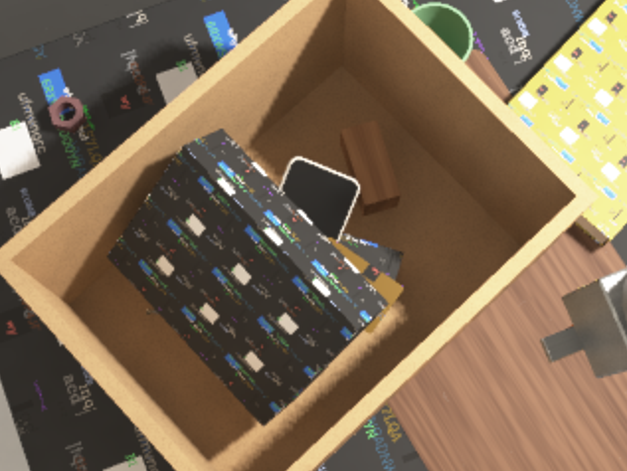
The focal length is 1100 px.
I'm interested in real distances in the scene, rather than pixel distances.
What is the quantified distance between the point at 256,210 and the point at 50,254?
18.4 cm

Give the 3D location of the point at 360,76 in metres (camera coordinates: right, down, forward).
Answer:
(0.049, -0.163, 1.136)

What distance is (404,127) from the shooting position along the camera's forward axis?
114.3 cm

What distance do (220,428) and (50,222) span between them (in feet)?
0.960

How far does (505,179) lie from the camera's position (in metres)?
1.012

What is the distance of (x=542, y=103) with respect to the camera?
1120 millimetres

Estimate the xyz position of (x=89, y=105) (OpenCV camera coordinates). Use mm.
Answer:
(-232, -135, 1154)

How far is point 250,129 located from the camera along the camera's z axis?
3.602ft

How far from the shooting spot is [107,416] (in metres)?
1.081

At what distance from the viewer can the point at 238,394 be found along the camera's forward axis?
98.7 cm

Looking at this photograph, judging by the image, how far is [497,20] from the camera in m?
1.177

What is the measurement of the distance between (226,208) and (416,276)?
10.44 inches

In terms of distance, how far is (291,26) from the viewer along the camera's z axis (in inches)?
37.65

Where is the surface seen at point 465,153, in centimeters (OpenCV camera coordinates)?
(14.5, -7.8, 104.8)

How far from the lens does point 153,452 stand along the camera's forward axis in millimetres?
1073
